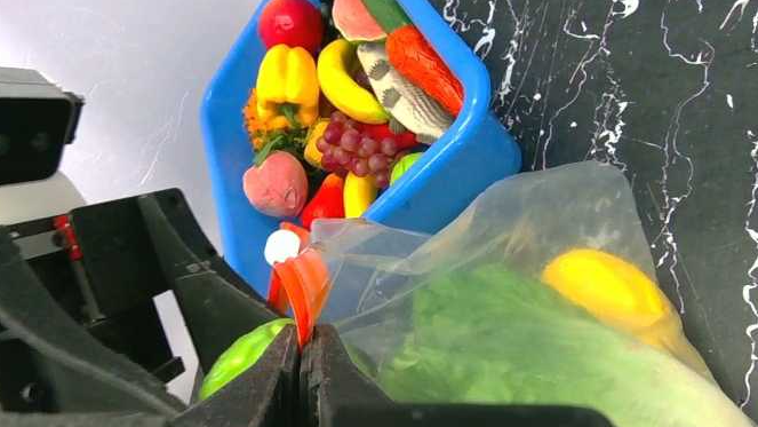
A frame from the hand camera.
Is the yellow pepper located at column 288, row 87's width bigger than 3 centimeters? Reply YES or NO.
YES
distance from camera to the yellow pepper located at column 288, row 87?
20.6 inches, roughly.
